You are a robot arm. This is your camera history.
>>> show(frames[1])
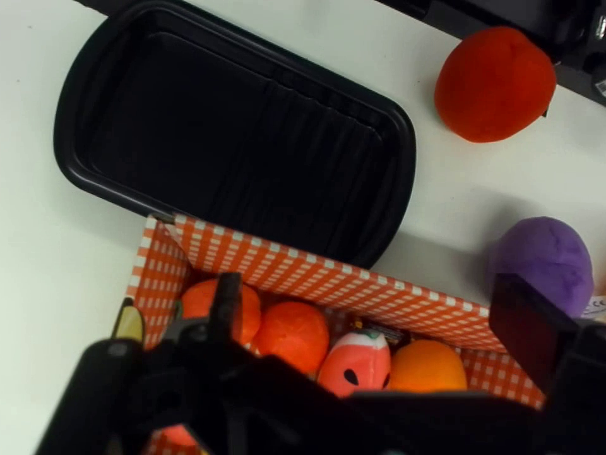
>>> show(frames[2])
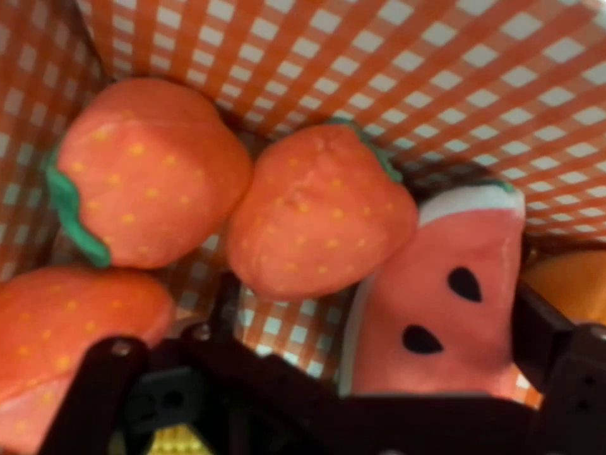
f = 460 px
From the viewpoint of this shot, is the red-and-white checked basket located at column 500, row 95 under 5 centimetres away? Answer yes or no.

No

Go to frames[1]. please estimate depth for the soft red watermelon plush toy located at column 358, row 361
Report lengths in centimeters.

29.7 centimetres

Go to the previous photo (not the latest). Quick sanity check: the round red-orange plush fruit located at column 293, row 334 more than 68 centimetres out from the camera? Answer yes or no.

No

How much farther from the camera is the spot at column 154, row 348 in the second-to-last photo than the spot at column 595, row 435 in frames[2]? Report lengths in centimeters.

3.8 centimetres

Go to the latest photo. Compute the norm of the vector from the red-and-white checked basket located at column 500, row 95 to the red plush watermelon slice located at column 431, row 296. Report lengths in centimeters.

5.9 centimetres

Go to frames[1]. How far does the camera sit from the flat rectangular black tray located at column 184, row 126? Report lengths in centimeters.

34.3 centimetres

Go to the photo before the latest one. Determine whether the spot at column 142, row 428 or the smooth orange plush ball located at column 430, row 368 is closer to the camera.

The spot at column 142, row 428

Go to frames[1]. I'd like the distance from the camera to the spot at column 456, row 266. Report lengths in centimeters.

37.9 centimetres

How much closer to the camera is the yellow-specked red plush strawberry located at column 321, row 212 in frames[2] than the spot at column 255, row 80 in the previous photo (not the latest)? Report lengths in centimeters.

22.5 centimetres

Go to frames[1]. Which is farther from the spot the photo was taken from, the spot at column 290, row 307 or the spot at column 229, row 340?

The spot at column 290, row 307

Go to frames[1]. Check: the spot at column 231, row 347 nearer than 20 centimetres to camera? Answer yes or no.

Yes

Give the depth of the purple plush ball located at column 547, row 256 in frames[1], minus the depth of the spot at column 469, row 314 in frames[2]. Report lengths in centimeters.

18.9 centimetres

